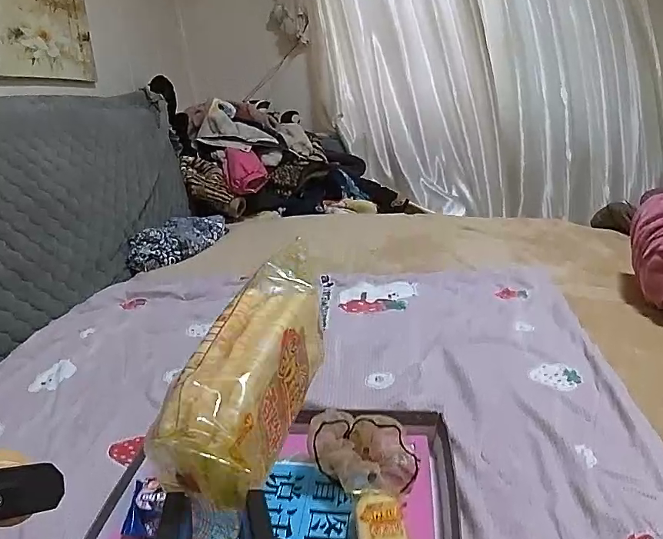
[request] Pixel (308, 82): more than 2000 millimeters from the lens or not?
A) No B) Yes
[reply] B
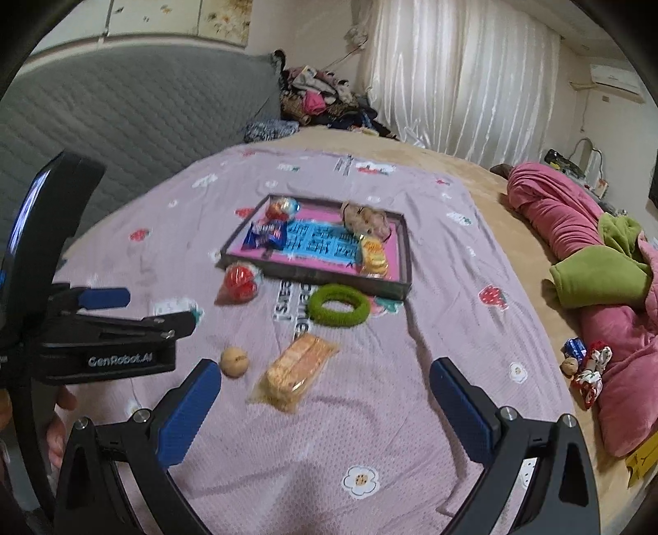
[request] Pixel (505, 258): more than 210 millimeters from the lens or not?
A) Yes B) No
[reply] A
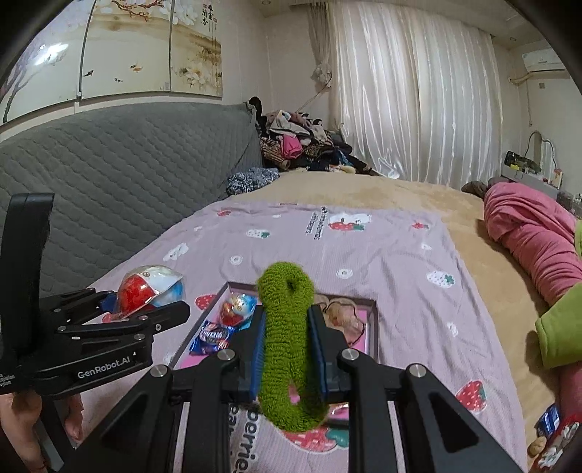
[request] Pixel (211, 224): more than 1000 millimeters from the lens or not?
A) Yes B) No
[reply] B
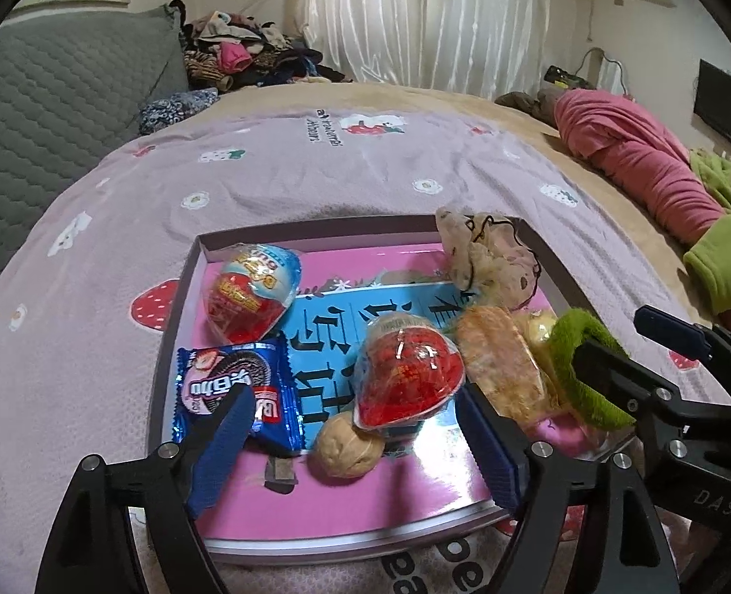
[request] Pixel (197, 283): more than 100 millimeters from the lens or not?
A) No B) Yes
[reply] B
